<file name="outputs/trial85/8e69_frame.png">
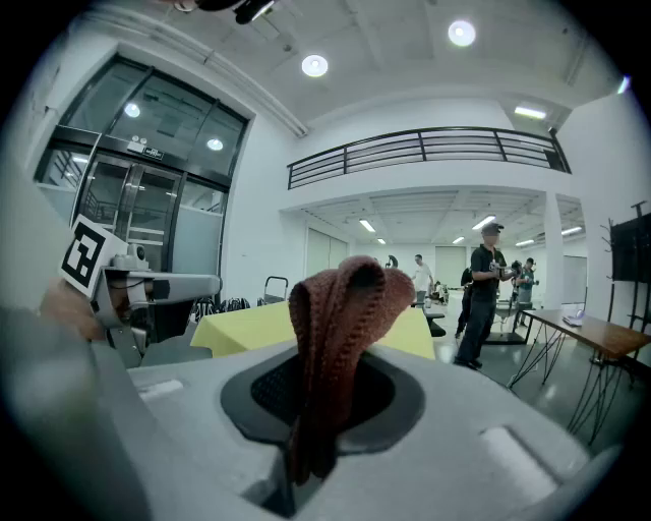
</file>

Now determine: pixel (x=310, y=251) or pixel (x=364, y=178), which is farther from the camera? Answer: Pixel (x=310, y=251)
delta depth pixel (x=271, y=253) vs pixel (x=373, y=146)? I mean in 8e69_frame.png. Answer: 0.90 m
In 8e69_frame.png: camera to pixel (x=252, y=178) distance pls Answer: 2.90 m
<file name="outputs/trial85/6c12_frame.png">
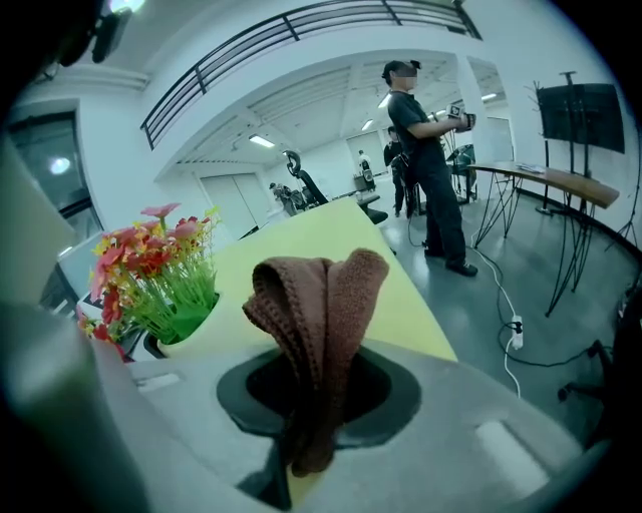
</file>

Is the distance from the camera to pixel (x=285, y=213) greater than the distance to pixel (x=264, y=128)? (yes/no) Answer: Yes
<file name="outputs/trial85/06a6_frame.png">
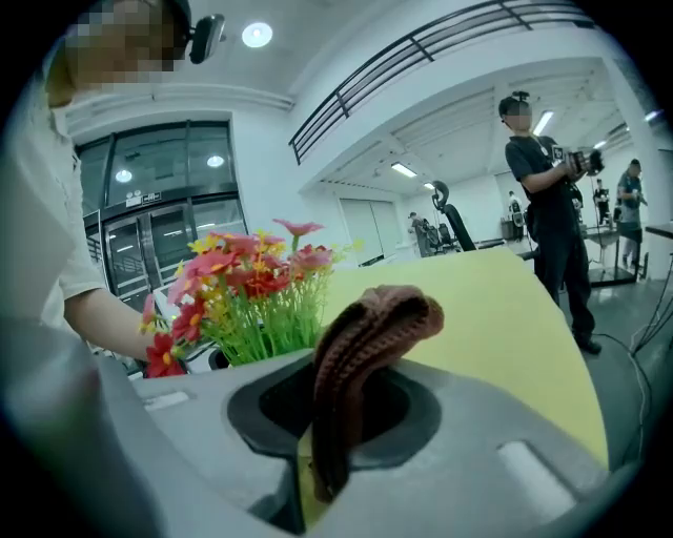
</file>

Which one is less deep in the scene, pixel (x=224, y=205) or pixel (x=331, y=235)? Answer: Pixel (x=224, y=205)
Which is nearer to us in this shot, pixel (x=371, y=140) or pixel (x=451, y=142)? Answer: Pixel (x=371, y=140)
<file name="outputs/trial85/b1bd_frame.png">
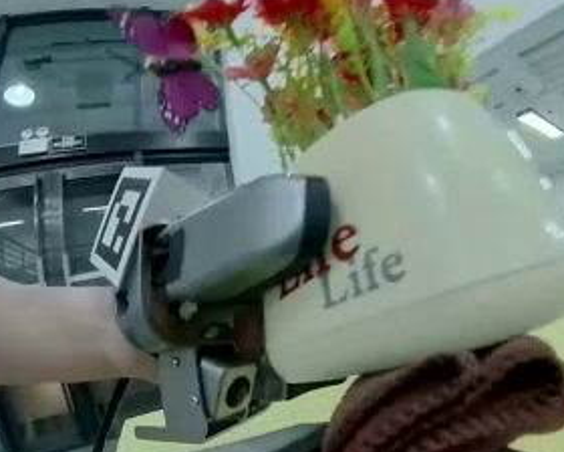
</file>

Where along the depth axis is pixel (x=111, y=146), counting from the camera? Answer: 3.05 m
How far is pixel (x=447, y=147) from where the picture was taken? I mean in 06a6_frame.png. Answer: 2.68 m
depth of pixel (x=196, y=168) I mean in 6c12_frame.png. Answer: 2.76 m
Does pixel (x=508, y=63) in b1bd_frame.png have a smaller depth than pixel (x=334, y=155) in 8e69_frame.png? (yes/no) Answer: Yes
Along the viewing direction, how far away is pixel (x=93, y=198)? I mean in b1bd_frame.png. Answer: 2.94 m
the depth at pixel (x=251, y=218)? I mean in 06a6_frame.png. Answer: 2.62 m
